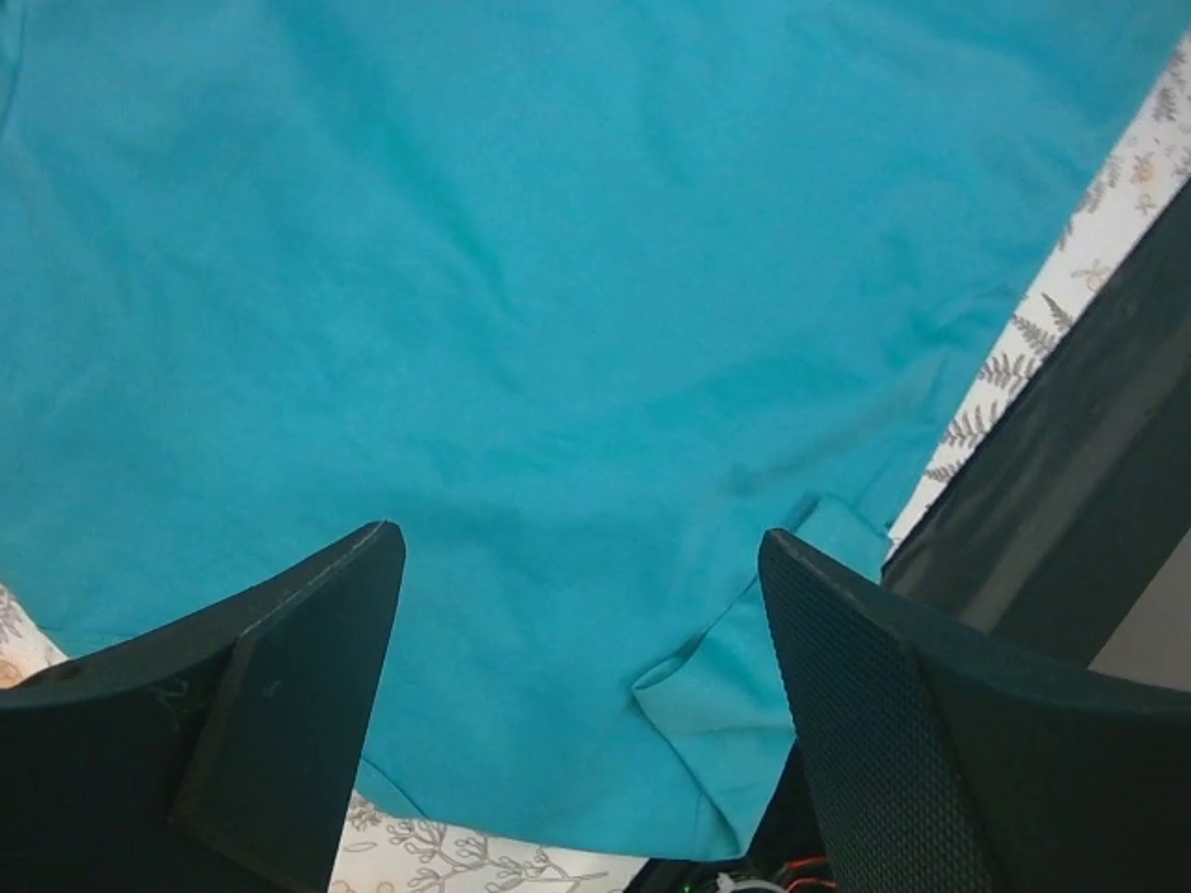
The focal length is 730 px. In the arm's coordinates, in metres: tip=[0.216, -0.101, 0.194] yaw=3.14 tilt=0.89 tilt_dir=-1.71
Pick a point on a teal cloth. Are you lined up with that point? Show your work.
Teal cloth: at (592, 293)
Going straight down, the gripper lands at: (514, 494)
Offset right in the picture ≈ 0.034 m
Offset up in the picture ≈ 0.089 m
Picture right, in the arm's axes = (cos(yaw), sin(yaw)) = (cos(3.14), sin(3.14)) = (-1.000, 0.002)
Picture up, in the arm's axes = (-sin(yaw), cos(yaw)) = (-0.002, -1.000)
Move = offset right × picture right + offset up × picture up = 0.034 × (-1.000, 0.002) + 0.089 × (-0.002, -1.000) = (-0.034, -0.089) m
New position = tip + move = (0.216, -0.101) + (-0.034, -0.089) = (0.182, -0.190) m
Length of the move = √((-0.034)² + (-0.089)²) = 0.095 m
Lined up (within 0.02 m)? 0.095 ≥ 0.02, so no
